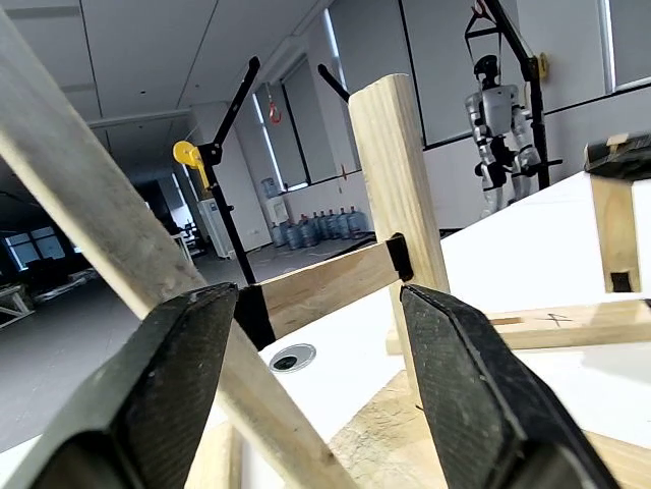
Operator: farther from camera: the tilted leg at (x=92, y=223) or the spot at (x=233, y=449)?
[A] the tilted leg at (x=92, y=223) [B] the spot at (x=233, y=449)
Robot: B
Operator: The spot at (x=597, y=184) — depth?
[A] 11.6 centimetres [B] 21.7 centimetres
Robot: B
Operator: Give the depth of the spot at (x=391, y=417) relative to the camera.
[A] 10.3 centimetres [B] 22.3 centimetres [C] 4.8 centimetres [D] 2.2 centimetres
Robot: B
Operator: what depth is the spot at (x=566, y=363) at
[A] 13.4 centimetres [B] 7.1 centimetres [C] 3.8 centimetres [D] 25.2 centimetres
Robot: D
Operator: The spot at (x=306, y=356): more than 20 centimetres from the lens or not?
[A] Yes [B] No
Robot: A
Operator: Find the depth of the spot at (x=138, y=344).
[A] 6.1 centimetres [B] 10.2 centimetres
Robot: A
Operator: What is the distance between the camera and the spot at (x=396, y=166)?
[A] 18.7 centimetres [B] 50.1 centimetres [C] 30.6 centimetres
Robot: A
